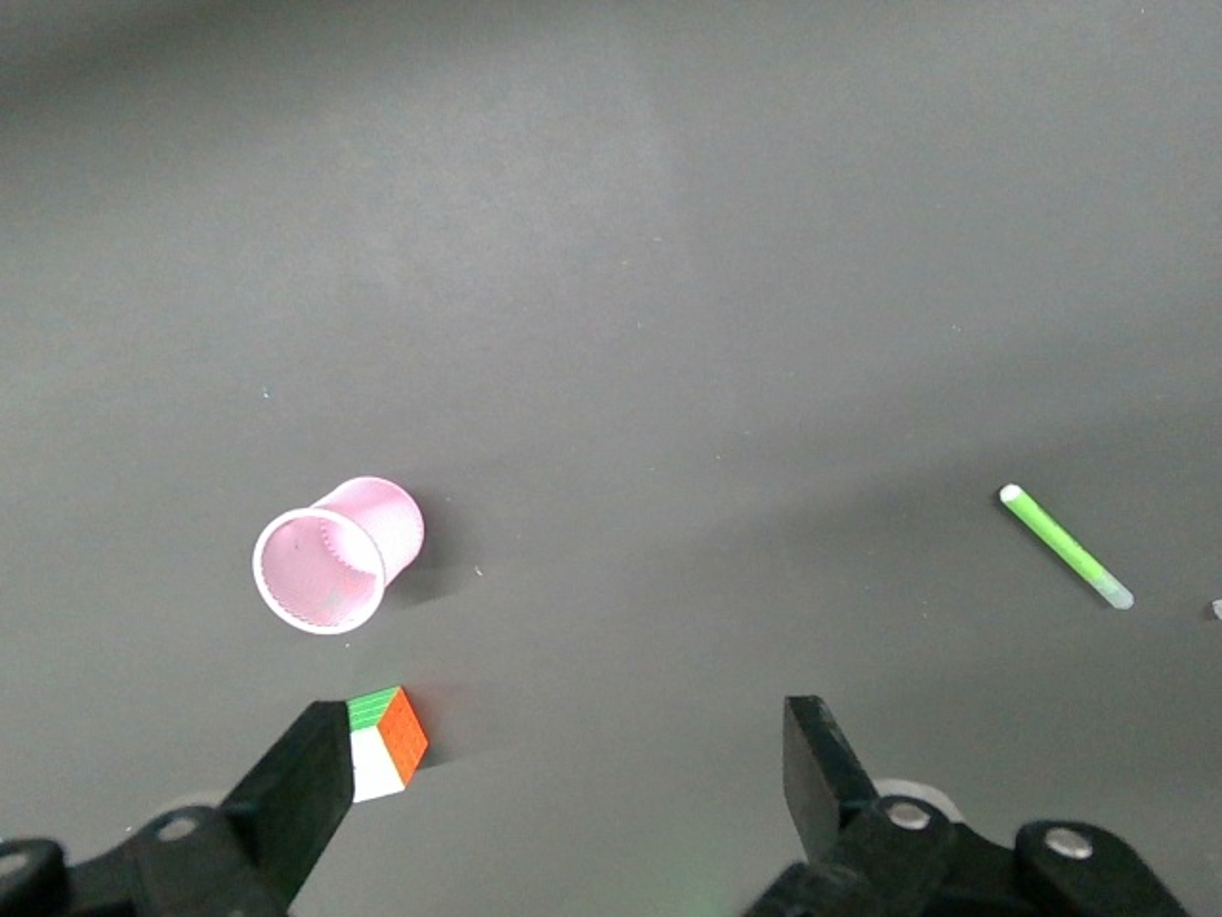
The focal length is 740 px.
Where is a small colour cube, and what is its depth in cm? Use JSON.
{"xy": [388, 736], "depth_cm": 56.6}
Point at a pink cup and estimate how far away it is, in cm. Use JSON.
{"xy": [329, 558], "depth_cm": 55.2}
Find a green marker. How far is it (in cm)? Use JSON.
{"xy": [1016, 497], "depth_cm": 53.0}
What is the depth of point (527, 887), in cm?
65.6
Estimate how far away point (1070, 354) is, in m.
0.513
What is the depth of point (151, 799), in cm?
65.9
